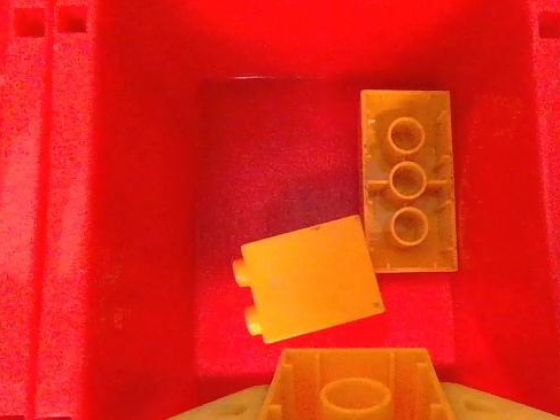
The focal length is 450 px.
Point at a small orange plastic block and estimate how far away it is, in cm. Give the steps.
Position in the image: (407, 183)
Edge pixels: (403, 91), (412, 271)
Apparent span = √((412 - 403)² + (271 - 91)²) = 180 px
True span ≈ 6.4 cm
Distance = focal length × true span / apparent span = 450 × 6.4 / 180 = 16.0 cm
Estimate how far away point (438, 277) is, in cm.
17.4
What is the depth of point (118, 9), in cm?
10.9
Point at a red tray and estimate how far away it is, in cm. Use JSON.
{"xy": [176, 125], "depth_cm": 14.9}
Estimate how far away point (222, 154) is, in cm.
17.4
